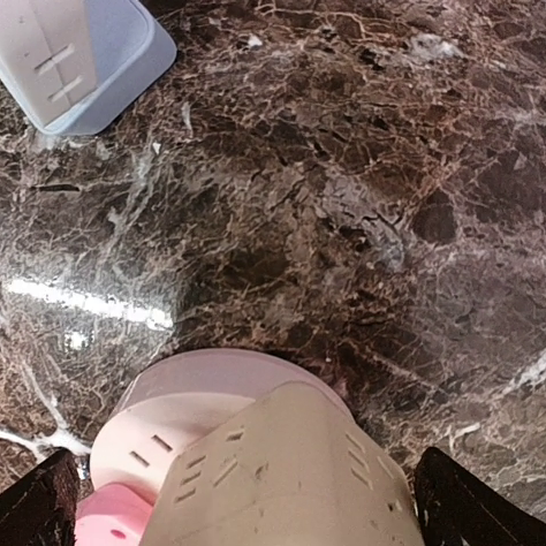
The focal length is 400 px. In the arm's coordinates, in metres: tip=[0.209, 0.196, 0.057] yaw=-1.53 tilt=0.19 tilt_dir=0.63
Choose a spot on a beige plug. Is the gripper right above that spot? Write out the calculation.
Beige plug: pixel (290, 472)
Where the gripper would land: (261, 385)
Offset right in the image: about 0.012 m
Offset up in the image: about 0.021 m, ignoring height (the point only appears below the landing spot because of the viewpoint)
Image right, in the arm's axes = (cos(yaw), sin(yaw)) = (cos(-1.53), sin(-1.53)) = (0.041, -0.999)
Image up, in the arm's axes = (-sin(yaw), cos(yaw)) = (0.999, 0.041)
Move = offset right * image right + offset up * image up = 0.012 * (0.041, -0.999) + 0.021 * (0.999, 0.041) = (0.021, -0.011) m
Target = tip + move = (0.209, 0.196) + (0.021, -0.011) = (0.230, 0.185) m
Distance to move = sqrt(0.021^2 + (-0.011)^2) = 0.024 m
Lined up (within 0.02 m)? 0.024 >= 0.02, so no
